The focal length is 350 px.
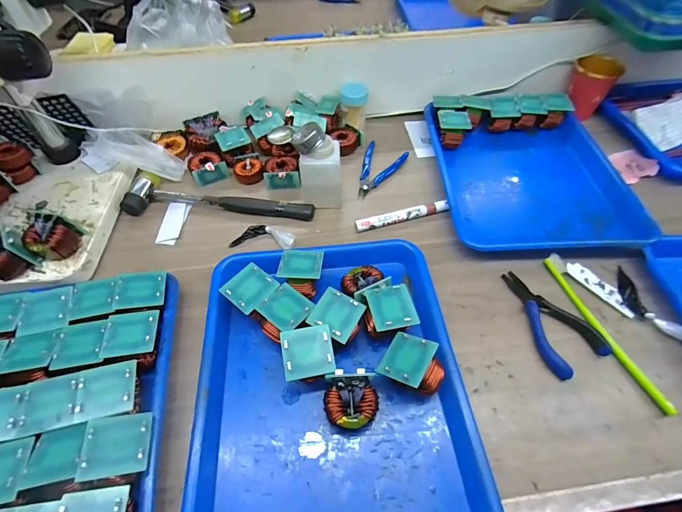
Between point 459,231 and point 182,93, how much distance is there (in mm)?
492

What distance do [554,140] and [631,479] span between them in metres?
0.513

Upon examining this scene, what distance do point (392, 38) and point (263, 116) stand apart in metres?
0.239

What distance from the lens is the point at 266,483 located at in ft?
0.986

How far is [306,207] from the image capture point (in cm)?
48.4

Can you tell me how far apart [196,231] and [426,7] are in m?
0.960

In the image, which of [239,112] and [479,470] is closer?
[479,470]

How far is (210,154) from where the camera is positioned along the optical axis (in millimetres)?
543

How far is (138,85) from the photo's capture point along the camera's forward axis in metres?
0.547

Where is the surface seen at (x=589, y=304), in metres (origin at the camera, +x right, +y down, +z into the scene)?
(0.293, 0.057, 0.408)

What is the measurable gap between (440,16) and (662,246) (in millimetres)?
879

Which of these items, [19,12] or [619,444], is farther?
[19,12]

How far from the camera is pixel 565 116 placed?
1.966 feet

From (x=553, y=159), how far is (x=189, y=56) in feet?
1.974

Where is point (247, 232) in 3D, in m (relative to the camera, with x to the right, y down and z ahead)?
(-0.126, -0.032, 0.466)

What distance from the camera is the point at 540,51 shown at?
603 mm

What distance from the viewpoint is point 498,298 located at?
40.9cm

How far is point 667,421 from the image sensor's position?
0.336 meters

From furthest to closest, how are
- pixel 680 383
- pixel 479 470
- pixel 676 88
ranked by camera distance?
pixel 676 88 > pixel 680 383 > pixel 479 470

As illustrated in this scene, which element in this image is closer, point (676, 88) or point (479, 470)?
point (479, 470)

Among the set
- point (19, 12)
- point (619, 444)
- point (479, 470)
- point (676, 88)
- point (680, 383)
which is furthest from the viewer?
point (676, 88)

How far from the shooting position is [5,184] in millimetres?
475

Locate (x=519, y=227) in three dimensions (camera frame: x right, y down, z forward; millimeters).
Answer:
(250, -40, 487)
